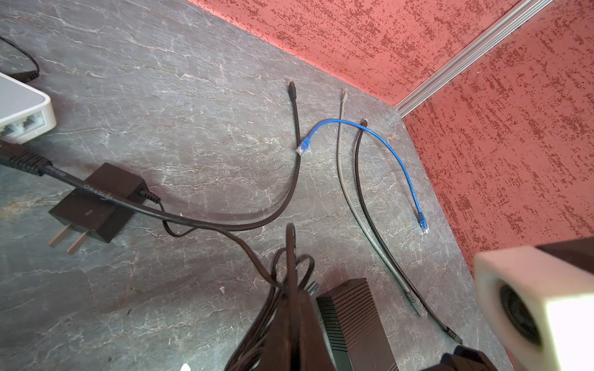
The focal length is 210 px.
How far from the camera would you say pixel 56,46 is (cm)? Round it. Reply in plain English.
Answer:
From the viewpoint of this photo, pixel 56,46 is 21 cm away.
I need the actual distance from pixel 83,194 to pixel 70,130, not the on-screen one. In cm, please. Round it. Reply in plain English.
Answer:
Taking depth into account, pixel 83,194 and pixel 70,130 are 8 cm apart.
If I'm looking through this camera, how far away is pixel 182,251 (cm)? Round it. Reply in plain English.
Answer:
Along the camera's viewing axis, pixel 182,251 is 20 cm out.
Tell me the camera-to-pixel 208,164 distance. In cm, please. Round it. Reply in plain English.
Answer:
Pixel 208,164 has a depth from the camera of 25 cm.
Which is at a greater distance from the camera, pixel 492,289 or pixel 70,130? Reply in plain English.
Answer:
Comparing pixel 492,289 with pixel 70,130, the object at greater depth is pixel 70,130.
